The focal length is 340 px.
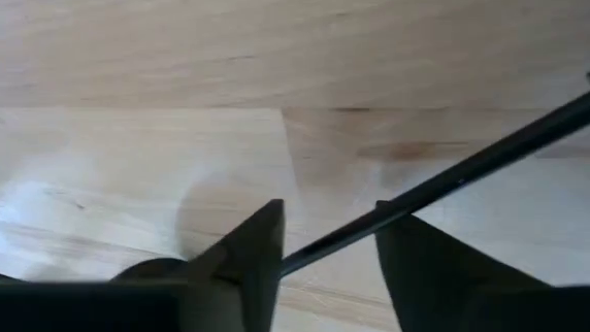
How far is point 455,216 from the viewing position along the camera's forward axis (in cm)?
10.8

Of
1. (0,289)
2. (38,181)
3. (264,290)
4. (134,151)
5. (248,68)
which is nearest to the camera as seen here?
(0,289)

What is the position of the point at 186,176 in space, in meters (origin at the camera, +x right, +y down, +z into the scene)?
(-0.047, 0.005, 0.147)

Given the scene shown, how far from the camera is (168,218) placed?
0.562 feet

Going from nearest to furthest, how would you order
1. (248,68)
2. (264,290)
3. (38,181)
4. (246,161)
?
(264,290) → (248,68) → (246,161) → (38,181)

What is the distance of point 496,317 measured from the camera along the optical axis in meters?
0.050

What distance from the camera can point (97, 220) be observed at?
0.659ft

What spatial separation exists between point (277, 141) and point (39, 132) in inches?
5.15

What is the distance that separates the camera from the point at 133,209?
17.9cm

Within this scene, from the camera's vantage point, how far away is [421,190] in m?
0.093

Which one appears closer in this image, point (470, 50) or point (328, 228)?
point (470, 50)

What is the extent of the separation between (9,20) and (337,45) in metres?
0.128

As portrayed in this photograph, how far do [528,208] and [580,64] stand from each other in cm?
4.4

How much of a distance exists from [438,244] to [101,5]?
0.123m

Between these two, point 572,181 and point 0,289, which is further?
point 572,181

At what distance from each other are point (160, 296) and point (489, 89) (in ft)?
0.277

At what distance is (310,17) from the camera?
87 millimetres

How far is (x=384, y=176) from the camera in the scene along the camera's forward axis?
10.9 centimetres

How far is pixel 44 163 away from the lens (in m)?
0.184

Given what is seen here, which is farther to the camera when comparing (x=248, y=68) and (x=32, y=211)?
(x=32, y=211)

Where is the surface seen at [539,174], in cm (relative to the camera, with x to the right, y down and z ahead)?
(6.7, 0.2, 9.0)

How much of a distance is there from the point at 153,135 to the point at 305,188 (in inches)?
2.63

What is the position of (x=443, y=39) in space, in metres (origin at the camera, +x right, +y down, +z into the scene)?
(0.036, -0.030, 0.079)
